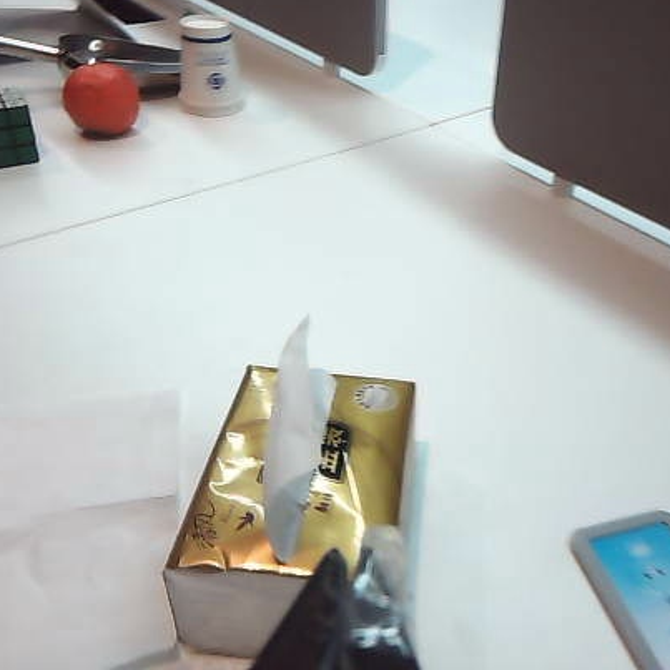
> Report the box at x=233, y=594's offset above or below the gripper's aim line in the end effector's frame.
Down: 20.9 cm
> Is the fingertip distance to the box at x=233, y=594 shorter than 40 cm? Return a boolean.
True
